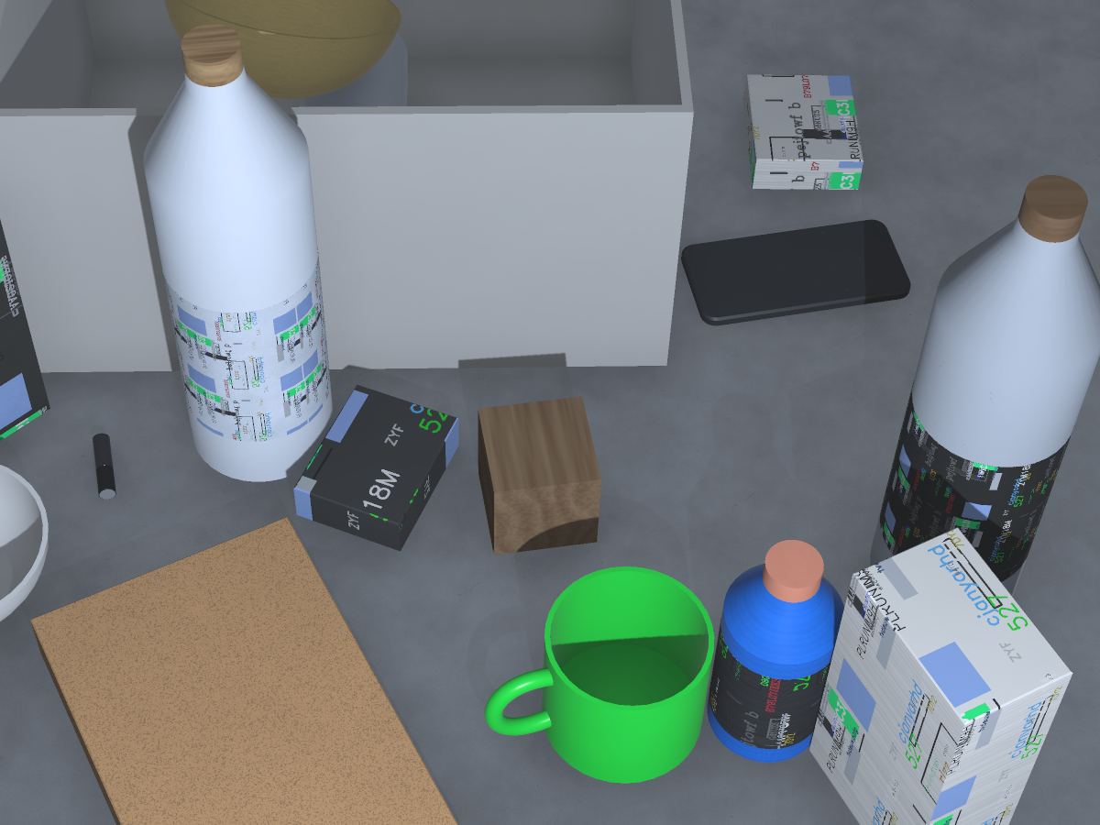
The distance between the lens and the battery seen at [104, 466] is 124cm.
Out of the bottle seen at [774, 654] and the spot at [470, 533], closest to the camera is the bottle seen at [774, 654].
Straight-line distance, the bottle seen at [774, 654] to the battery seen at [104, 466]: 44cm.
